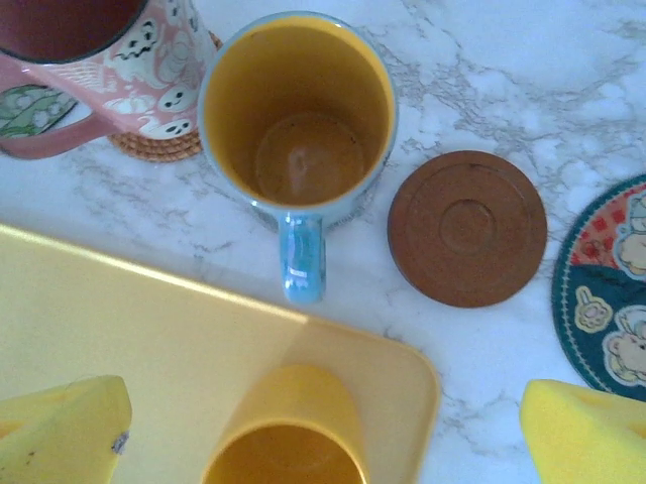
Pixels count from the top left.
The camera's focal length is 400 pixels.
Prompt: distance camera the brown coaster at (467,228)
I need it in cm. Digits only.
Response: 27.7

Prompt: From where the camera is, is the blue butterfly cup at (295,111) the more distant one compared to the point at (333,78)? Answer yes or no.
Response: yes

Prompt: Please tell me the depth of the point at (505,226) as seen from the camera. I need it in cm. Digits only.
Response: 27.5

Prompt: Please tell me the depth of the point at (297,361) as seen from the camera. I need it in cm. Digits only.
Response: 27.7

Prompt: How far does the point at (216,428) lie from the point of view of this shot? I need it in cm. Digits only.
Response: 27.7

